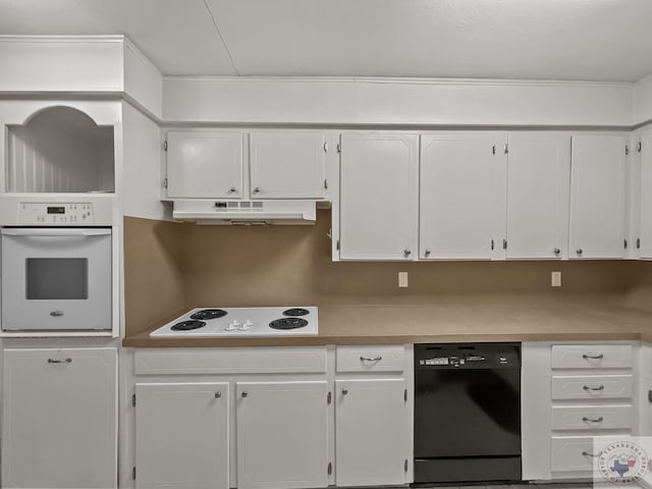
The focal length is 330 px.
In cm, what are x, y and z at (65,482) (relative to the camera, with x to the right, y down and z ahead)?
(-132, 121, 170)

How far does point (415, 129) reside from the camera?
2.17 meters

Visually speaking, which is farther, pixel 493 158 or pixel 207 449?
pixel 493 158

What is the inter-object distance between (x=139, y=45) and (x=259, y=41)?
0.65 meters

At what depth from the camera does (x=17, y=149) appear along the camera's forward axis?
69.5 inches

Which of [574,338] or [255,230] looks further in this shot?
[255,230]

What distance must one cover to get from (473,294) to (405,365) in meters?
1.01

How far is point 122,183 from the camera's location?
1.73 meters

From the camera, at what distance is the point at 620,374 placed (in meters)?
1.85

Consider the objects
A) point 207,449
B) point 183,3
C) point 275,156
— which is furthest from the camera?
point 275,156

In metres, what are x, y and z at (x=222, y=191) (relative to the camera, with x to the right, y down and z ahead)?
(-0.66, -0.34, 2.14)

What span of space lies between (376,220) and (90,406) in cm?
187

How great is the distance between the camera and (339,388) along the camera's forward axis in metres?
1.78

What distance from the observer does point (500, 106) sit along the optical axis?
2139 millimetres

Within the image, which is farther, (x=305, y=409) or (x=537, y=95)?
(x=537, y=95)

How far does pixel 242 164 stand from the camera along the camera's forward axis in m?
2.14

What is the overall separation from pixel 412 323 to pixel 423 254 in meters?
0.46

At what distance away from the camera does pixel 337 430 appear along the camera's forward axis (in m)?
1.78

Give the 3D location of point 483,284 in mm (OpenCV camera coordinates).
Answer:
(1178, 301, 2508)

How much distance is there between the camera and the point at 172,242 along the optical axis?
2.33m

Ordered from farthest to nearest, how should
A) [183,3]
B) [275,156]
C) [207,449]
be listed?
[275,156], [207,449], [183,3]

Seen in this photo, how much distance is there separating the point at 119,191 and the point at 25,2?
33.9 inches

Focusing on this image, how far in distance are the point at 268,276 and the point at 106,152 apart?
1398mm
